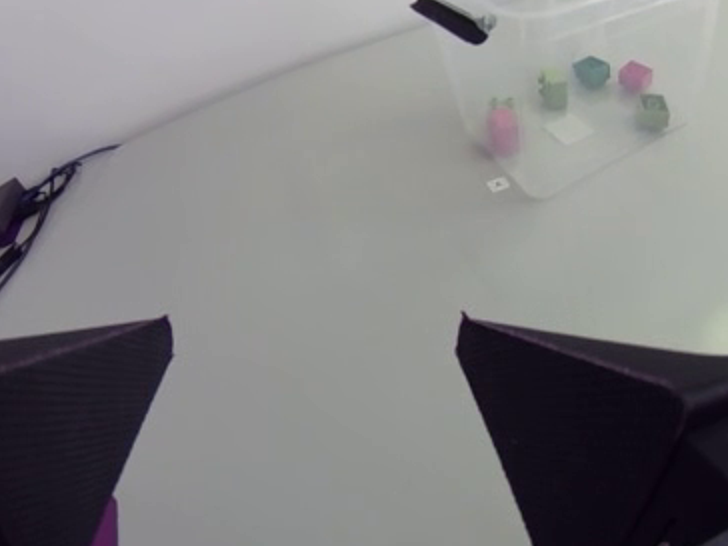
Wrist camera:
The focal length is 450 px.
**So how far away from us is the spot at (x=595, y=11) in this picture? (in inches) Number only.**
8.6

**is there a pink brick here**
yes

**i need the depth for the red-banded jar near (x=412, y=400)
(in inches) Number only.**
no red-banded jar in view

